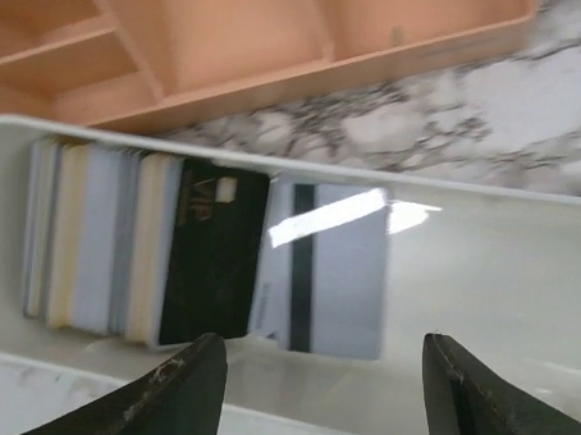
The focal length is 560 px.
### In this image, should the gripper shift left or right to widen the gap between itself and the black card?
right

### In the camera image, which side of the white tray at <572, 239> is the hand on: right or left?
left

